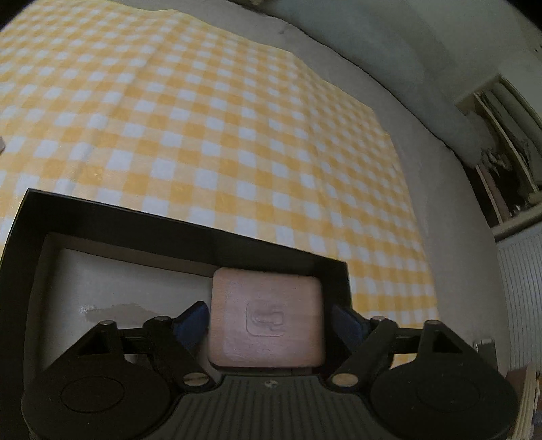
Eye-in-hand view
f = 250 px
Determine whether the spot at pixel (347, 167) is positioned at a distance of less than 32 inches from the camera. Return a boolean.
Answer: true
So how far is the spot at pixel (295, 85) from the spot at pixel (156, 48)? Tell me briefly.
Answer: Close to 9.1 inches.
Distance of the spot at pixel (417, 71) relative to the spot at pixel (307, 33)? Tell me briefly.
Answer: Looks like 20.0 inches.
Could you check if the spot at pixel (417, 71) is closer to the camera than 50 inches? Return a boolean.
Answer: true
